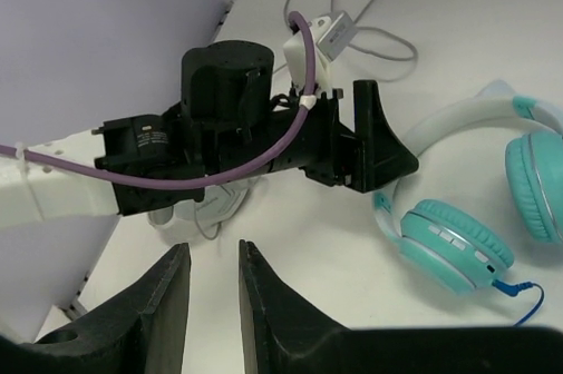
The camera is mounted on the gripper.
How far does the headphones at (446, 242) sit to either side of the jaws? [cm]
17.1 centimeters to the right
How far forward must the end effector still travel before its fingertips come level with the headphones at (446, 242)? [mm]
103 millimeters
